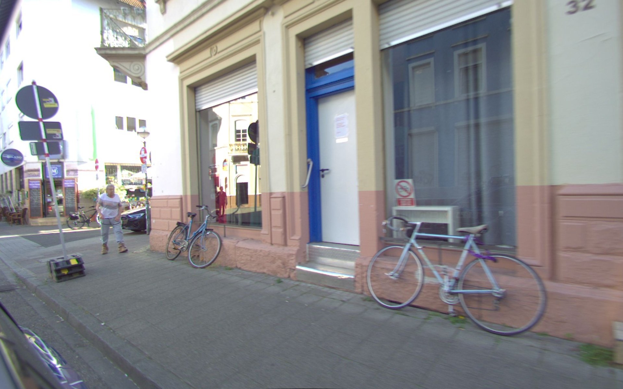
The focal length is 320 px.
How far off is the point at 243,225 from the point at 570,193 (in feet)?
14.0

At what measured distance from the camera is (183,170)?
6.62 meters

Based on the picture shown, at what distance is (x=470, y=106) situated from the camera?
3.68 metres

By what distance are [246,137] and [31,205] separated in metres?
15.9

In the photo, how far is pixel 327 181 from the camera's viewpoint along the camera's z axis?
4739mm

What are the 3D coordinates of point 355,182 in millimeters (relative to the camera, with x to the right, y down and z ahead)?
(671, -146, 4422)

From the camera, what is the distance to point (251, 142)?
8.95 m

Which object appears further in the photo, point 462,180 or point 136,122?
point 136,122

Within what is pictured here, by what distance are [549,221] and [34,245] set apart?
43.4ft

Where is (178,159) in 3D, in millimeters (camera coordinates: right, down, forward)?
(-2668, -679, 6759)

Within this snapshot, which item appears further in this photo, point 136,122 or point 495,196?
point 136,122

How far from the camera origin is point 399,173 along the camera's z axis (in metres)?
4.09

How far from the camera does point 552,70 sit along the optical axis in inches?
104

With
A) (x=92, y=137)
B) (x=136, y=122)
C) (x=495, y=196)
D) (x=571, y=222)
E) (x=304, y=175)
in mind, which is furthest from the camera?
(x=136, y=122)

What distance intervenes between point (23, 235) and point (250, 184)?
505 inches

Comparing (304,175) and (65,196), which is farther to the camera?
(65,196)

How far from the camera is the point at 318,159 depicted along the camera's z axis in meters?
4.79

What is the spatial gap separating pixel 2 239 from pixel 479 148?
16.5 m

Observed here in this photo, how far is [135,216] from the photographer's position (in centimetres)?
1153

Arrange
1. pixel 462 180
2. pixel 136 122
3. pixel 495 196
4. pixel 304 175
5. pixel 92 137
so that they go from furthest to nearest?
pixel 136 122, pixel 92 137, pixel 304 175, pixel 462 180, pixel 495 196

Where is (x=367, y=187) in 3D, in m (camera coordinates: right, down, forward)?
(0.73, -0.06, 3.85)

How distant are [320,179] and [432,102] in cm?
180

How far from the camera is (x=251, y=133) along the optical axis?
946 centimetres
